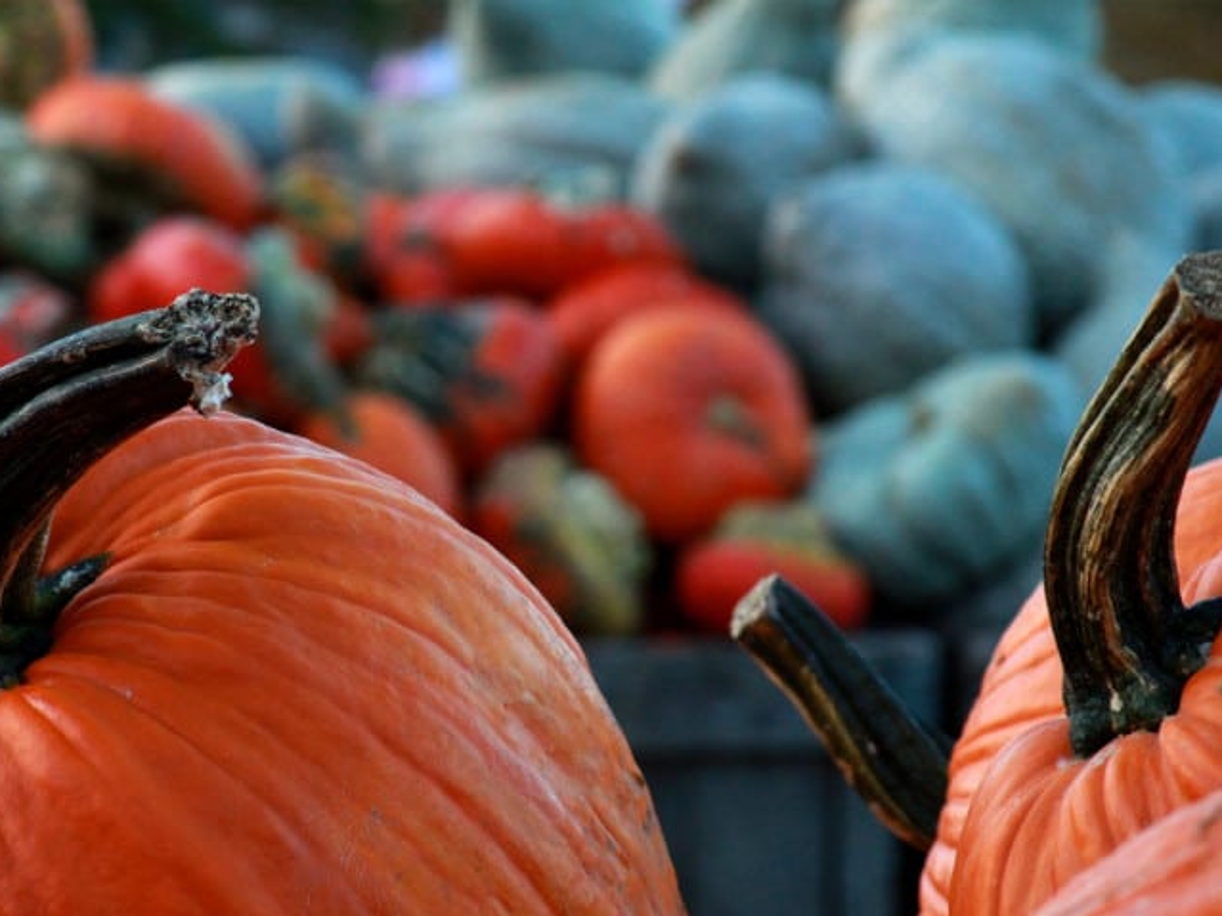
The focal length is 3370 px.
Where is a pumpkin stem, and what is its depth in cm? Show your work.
Position in the image: (1140, 507)
Edge pixels: (1083, 756), (1194, 255)
Apparent size = sqrt((1194 - 1083)^2 + (756 - 255)^2) = 513 px
Physical size: about 17.4 cm
Distance from the camera = focal length * physical size / apparent size = 3370 * 17.4 / 513 = 114.3 cm
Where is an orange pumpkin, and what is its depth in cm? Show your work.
Position in the image: (691, 415)
Edge pixels: (578, 375), (811, 458)
Apparent size = sqrt((811 - 578)^2 + (458 - 375)^2) = 247 px
Physical size: about 17.4 cm
Distance from the camera = focal length * physical size / apparent size = 3370 * 17.4 / 247 = 237.4 cm
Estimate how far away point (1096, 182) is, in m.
2.620
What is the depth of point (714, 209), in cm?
256.4
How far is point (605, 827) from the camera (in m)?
1.181
